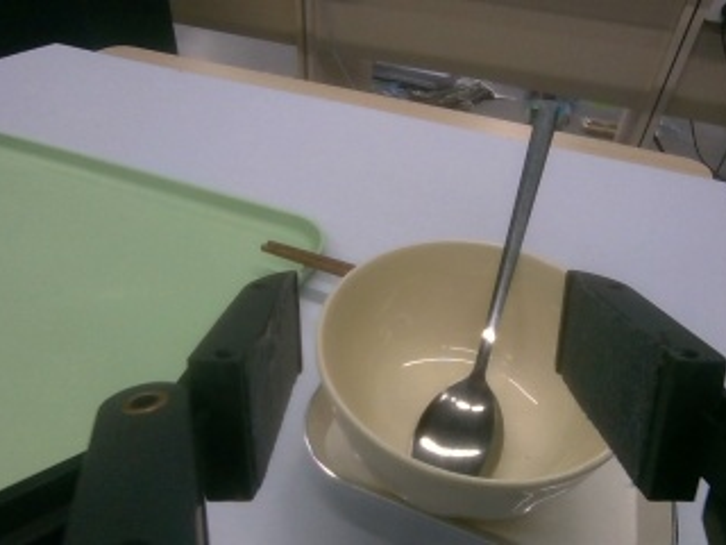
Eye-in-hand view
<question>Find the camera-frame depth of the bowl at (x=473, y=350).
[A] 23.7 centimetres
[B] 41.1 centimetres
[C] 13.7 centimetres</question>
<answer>[A] 23.7 centimetres</answer>
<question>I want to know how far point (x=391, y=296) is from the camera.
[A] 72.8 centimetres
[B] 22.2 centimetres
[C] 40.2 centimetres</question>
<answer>[B] 22.2 centimetres</answer>
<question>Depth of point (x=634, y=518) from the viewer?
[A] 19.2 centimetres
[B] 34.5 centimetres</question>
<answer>[A] 19.2 centimetres</answer>
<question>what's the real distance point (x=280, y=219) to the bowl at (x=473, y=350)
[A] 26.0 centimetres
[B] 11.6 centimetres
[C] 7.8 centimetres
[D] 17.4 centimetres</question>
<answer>[D] 17.4 centimetres</answer>
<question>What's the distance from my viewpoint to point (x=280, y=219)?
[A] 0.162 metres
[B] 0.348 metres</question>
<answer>[B] 0.348 metres</answer>
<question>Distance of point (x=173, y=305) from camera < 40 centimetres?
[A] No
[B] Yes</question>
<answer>[B] Yes</answer>
